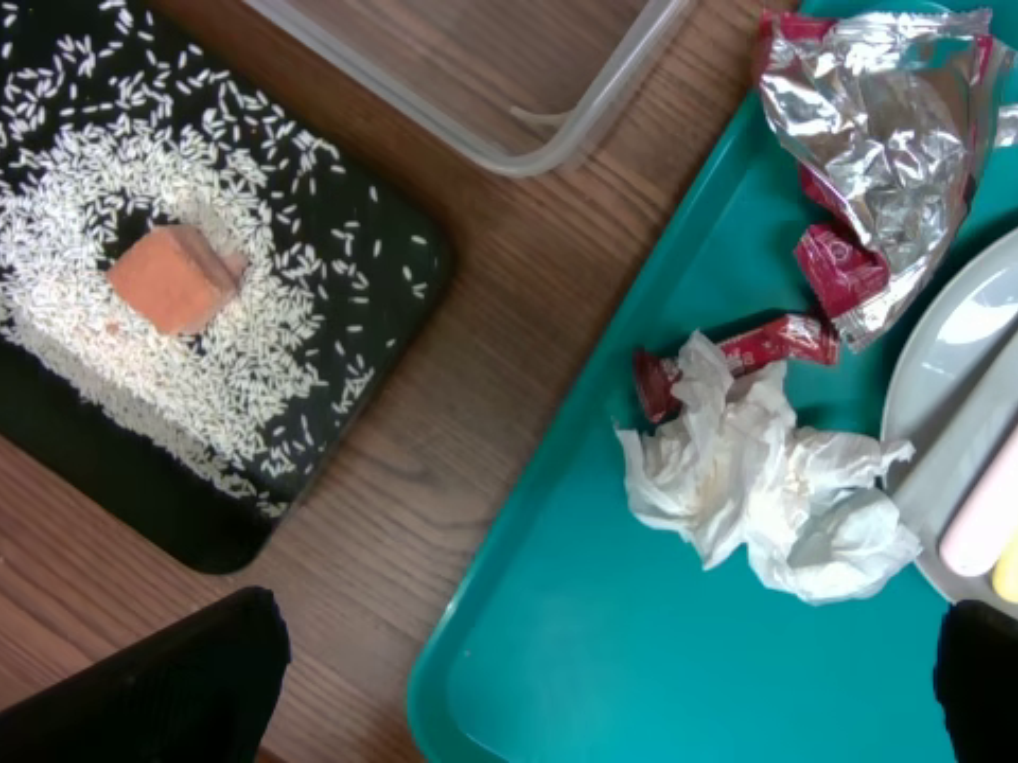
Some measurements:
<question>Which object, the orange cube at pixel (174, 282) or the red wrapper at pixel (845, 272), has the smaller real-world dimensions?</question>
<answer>The red wrapper.</answer>
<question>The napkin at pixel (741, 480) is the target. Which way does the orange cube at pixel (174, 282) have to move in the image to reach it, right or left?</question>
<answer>Right.</answer>
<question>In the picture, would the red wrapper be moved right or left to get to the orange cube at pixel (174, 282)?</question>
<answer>Left.</answer>
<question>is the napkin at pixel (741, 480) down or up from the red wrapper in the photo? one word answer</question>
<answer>Down.</answer>
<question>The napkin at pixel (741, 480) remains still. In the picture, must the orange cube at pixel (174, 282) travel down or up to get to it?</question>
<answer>Down.</answer>
